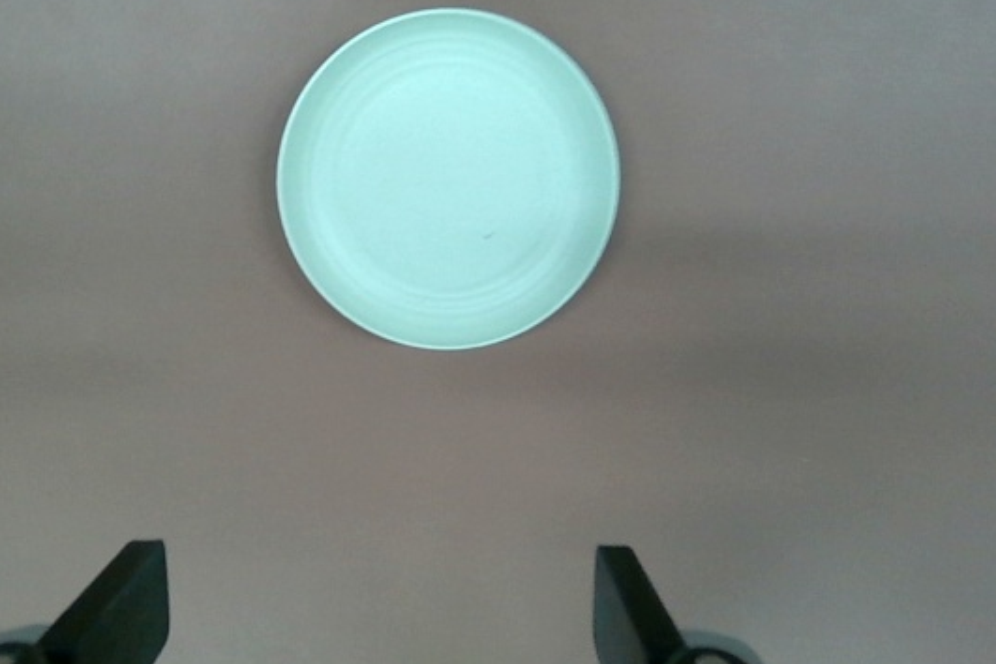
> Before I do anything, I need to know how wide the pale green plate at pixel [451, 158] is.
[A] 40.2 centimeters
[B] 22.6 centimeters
[B] 22.6 centimeters
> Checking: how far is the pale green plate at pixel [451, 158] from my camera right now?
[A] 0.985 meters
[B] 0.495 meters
[B] 0.495 meters
